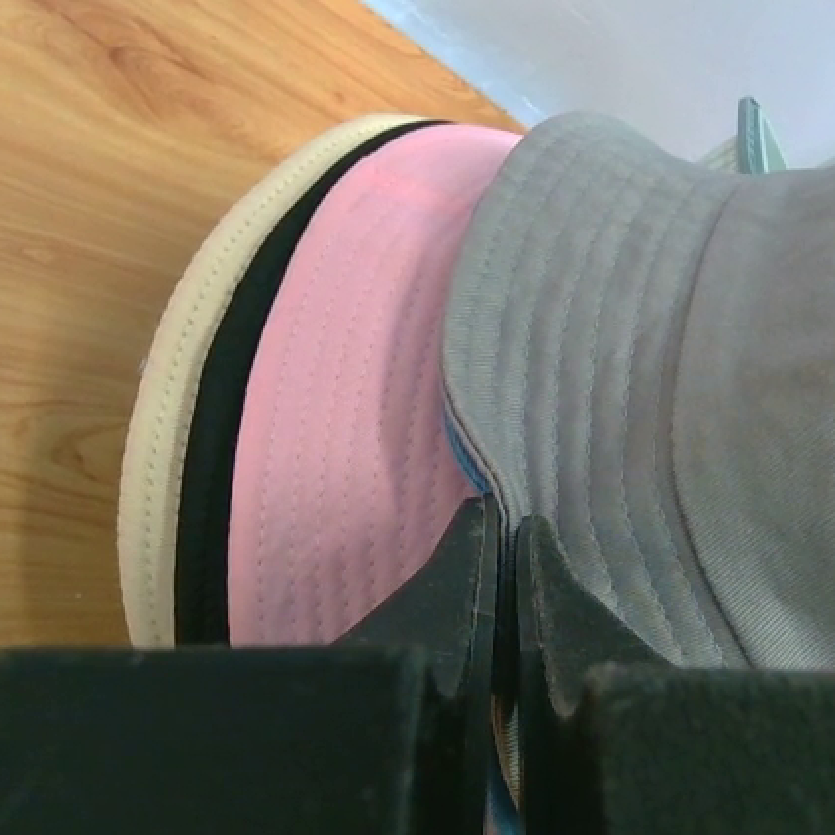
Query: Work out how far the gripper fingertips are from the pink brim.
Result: 1.4 inches
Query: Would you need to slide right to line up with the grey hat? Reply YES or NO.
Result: YES
